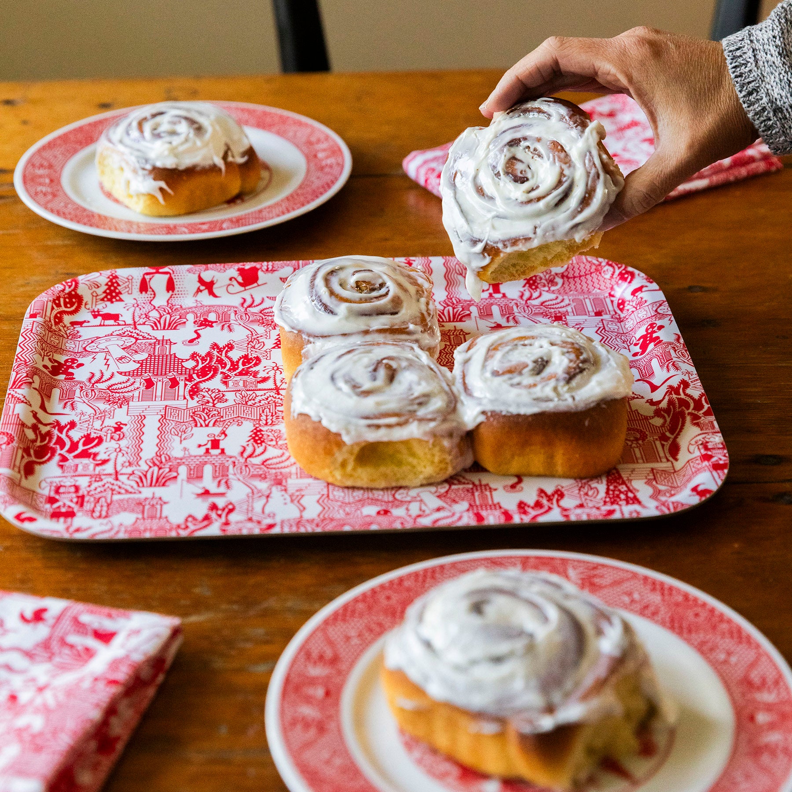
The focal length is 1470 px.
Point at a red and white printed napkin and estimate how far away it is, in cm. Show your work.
Location: (623, 150)
Endpoints: (405, 157), (782, 163)
Span in pixels = sqrt((782 - 405)**2 + (163 - 157)**2) = 377 px
True span ~ 23.1 cm
Depth = focal length * true span / span in pixels = 1470 * 23.1 / 377 = 90.1 cm
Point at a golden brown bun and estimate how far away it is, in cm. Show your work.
Location: (368, 456)
Endpoints: (287, 442), (456, 471)
Span in pixels = sqrt((456 - 287)**2 + (471 - 442)**2) = 171 px
True span ~ 7.7 cm
Depth = focal length * true span / span in pixels = 1470 * 7.7 / 171 = 66.2 cm
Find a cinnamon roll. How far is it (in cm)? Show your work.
Location: (527, 190)
Endpoints: (464, 263), (589, 117)
Span in pixels = sqrt((589 - 464)**2 + (263 - 117)**2) = 192 px
True span ~ 9.2 cm
Depth = focal length * true span / span in pixels = 1470 * 9.2 / 192 = 70.4 cm
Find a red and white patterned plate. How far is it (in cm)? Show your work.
Location: (275, 203)
Endpoints: (18, 192), (351, 168)
Span in pixels = sqrt((351 - 18)**2 + (192 - 168)**2) = 334 px
True span ~ 19.9 cm
Depth = focal length * true span / span in pixels = 1470 * 19.9 / 334 = 87.6 cm
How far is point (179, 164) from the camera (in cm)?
83.3
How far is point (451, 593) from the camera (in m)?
0.547
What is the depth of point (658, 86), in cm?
69.6
